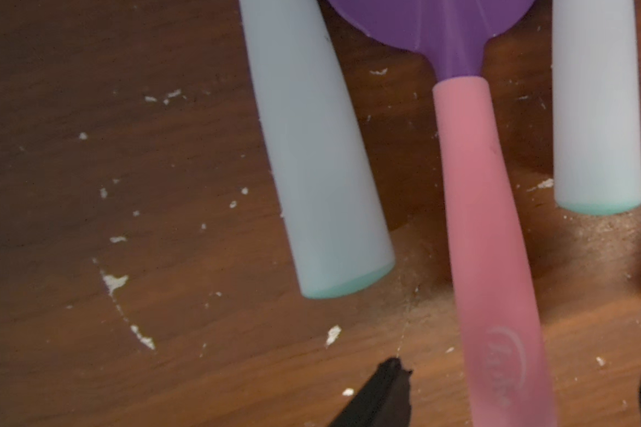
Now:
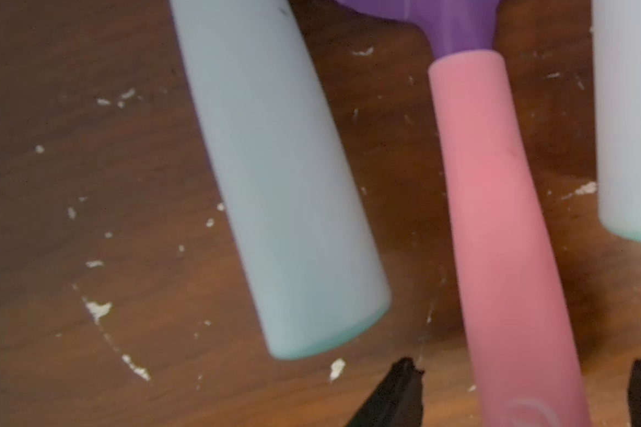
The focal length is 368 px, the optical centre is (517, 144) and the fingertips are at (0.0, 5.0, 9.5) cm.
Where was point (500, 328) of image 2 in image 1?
[481, 275]
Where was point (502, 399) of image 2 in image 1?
[481, 328]
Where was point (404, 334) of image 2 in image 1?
[394, 303]
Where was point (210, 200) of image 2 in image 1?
[235, 185]
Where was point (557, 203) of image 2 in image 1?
[524, 194]
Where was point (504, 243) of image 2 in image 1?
[485, 213]
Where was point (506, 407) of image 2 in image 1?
[484, 334]
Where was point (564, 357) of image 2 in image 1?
[527, 300]
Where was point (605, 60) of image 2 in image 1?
[560, 87]
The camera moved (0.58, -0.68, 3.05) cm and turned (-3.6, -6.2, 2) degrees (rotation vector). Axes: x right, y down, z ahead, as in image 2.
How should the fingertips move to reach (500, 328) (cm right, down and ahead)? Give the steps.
In image 1: (481, 275)
Lens distortion: small
With the camera's turn undone = (481, 275) rotated by (3.6, 6.2, -2) degrees = (525, 249)
Shift in y = 249 - 328 = -79 px
Pixels from centre = 249 - 144 = 105 px
Depth = (focal length * move down - pixels from centre * move ahead) / shift = (368 * (-0.68) - 105 * 3.05) / (-79) = (-250.24 - 320.25) / (-79) = -570.49 / (-79) = 7.2 cm
Right of the camera ≈ -0.3 cm
Down from the camera ≈ 3.4 cm
Offset = (right, down, depth) - fingertips = (-0.3, 3.4, 7.2) - (0.0, 5.0, 9.5) = (-0.3, -1.6, -2.3) cm
Between the fingers? no
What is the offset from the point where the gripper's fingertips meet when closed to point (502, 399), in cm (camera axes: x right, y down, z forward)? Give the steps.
In image 1: (481, 328)
Lens distortion: small
With the camera's turn undone = (481, 328) rotated by (3.6, 6.2, -2) degrees = (527, 300)
Shift in y = 300 - 399 = -99 px
Pixels from centre = 300 - 144 = 156 px
Depth = (focal length * move down - pixels from centre * move ahead) / shift = (368 * (-0.68) - 156 * 3.05) / (-99) = (-250.24 - 475.8) / (-99) = -726.04 / (-99) = 7.3 cm
Right of the camera ≈ -0.3 cm
Down from the camera ≈ 4.7 cm
Offset = (right, down, depth) - fingertips = (-0.3, 4.7, 7.3) - (0.0, 5.0, 9.5) = (-0.3, -0.3, -2.2) cm
Between the fingers? maybe
